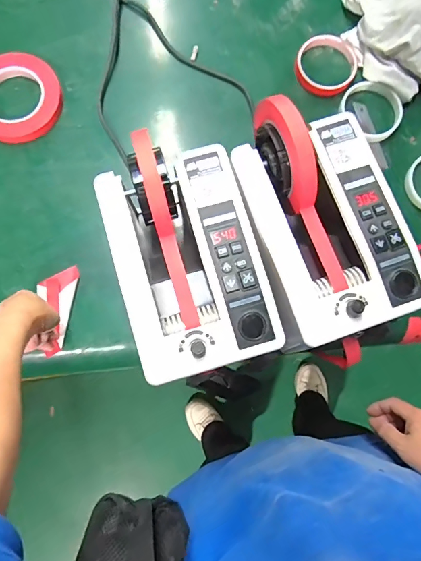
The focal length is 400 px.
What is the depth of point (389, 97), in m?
0.54
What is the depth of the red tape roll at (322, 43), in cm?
55.8
